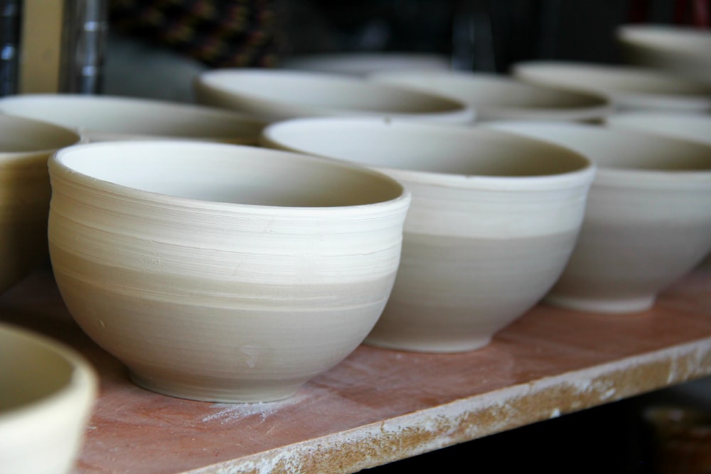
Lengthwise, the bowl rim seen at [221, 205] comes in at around 6 inches.
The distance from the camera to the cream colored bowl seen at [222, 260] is 23 inches.
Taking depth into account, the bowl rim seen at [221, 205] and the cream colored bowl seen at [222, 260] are 1 inch apart.
